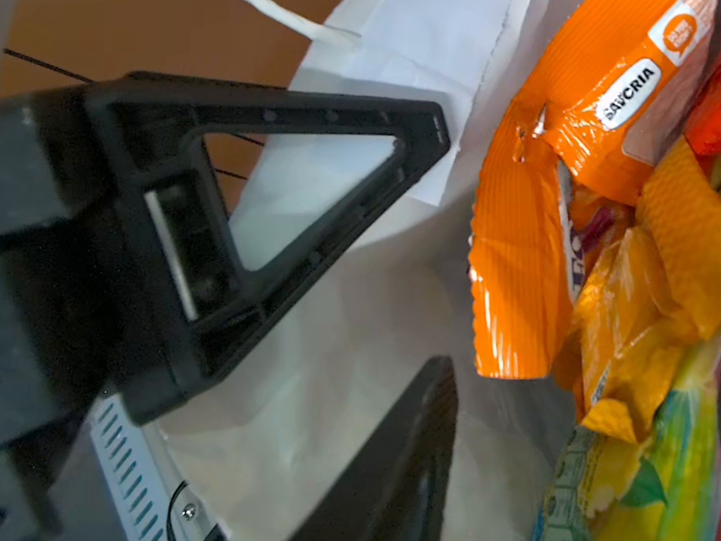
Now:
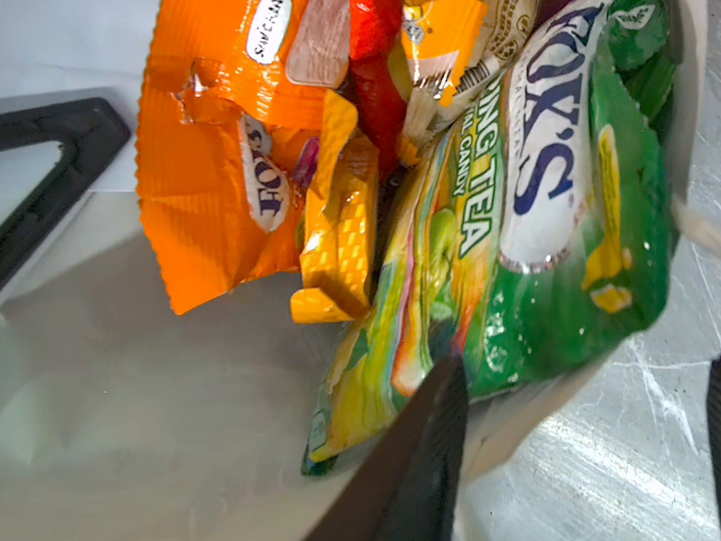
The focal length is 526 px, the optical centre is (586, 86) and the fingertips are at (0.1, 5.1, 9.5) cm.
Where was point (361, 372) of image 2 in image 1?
[653, 523]
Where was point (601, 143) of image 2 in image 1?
out of view
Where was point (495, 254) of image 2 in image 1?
out of view
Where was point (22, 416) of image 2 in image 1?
[289, 408]
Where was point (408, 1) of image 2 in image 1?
out of view
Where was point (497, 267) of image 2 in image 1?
out of view
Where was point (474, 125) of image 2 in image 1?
out of view
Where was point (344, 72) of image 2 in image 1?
[664, 156]
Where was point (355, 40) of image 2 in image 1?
[709, 135]
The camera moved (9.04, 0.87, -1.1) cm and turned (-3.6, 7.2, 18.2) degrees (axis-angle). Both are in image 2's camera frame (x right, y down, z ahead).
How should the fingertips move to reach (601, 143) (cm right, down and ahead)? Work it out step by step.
In image 1: out of view, so can't triangulate
Depth by eye: about 11.1 cm
Right of the camera = (x - centre x) * depth / focal length = (601 - 586) * 11.1 / 526 = 0.3 cm
Down from the camera = (y - centre y) * depth / focal length = (143 - 86) * 11.1 / 526 = 1.2 cm
Offset = (right, down, depth) - fingertips = (0.3, 1.2, 11.1) - (0.1, 5.1, 9.5) = (0.2, -3.9, 1.6) cm
Between the fingers? no
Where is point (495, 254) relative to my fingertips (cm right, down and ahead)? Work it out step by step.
In image 1: out of view, so can't triangulate
Depth by eye: about 12.2 cm
Right of the camera: about -2.1 cm
Down from the camera: about 3.6 cm
Offset = (right, down, depth) - fingertips = (-2.1, 3.6, 12.2) - (0.1, 5.1, 9.5) = (-2.2, -1.5, 2.7) cm
Between the fingers? no
